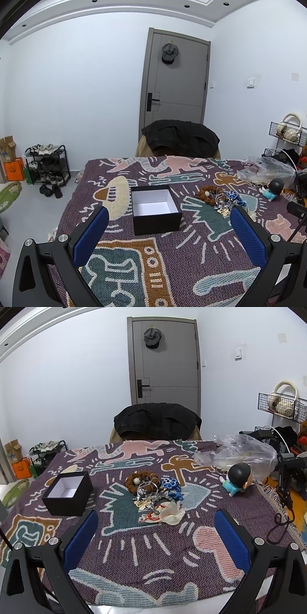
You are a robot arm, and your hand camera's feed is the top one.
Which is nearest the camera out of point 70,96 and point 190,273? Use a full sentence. Of point 70,96 and point 190,273, the camera is closer to point 190,273.
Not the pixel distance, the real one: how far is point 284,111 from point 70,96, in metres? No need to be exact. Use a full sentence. The direct distance between point 284,111 and point 70,96 works out to 2.16 m.
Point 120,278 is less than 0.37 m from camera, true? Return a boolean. true
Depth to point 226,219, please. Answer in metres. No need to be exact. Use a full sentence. Point 226,219 is at a depth of 0.33 m.
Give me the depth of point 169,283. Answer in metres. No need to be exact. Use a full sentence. Looking through the camera, point 169,283 is about 0.17 m away.
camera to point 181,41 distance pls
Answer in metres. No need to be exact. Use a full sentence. Measured from the camera, point 181,41 is 1.47 m away.
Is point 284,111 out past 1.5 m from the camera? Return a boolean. false
